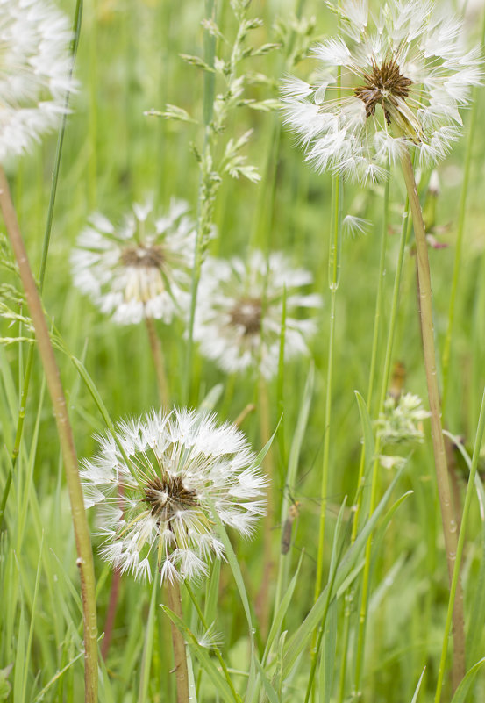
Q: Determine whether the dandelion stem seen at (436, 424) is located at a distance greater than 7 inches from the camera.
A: yes
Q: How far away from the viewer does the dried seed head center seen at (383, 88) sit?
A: 10.1 inches
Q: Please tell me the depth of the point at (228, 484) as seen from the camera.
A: 10.4 inches
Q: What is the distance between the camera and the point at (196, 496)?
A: 9.9 inches
